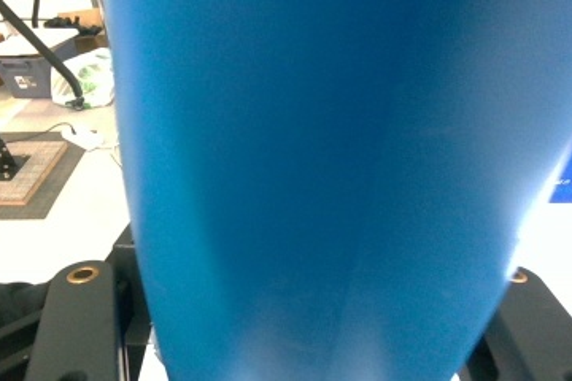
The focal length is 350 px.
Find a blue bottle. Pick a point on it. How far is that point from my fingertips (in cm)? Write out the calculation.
Where the fingertips would meet: at (269, 210), depth: about 11.2 cm
Blue bottle: at (347, 129), depth: about 3.7 cm
Forward = object depth - fingertip depth = 3.7 - 11.2 = -7.5 cm
Right of the fingertips: about 0.2 cm
Down from the fingertips: about -1.3 cm
Total distance = sqrt(forward^2 + right^2 + down^2) = sqrt((-7.5)^2 + 0.2^2 + (-1.3)^2) = 7.6 cm
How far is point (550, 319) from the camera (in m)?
0.062
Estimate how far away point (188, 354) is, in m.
0.065
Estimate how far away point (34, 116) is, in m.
1.943
